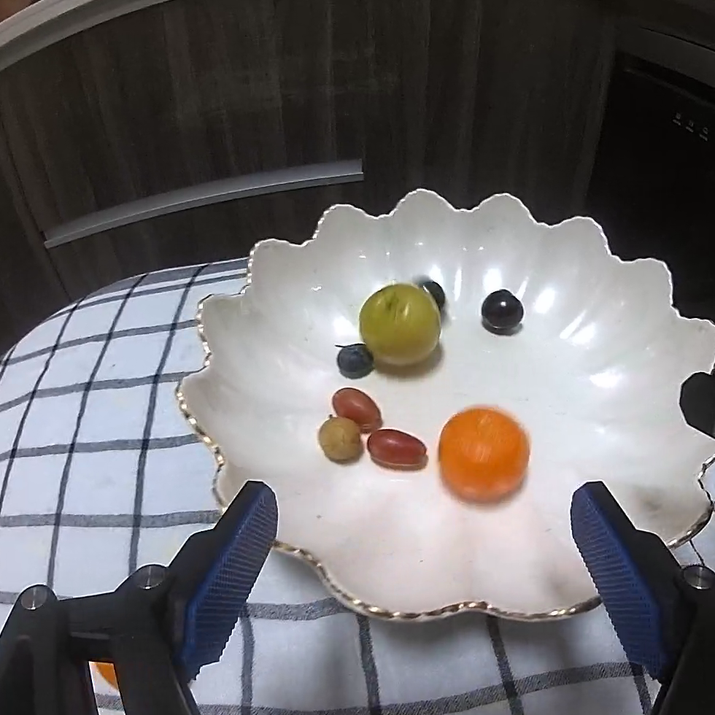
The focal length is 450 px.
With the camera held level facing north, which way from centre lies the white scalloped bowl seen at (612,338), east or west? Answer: east
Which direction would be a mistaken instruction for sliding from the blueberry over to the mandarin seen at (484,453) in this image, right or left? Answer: left
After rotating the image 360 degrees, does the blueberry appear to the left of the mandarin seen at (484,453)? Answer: yes
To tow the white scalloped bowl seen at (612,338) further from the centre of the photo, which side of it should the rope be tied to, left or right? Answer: right
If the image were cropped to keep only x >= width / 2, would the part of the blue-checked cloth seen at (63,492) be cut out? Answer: yes
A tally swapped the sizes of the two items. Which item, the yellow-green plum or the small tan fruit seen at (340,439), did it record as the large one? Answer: the small tan fruit
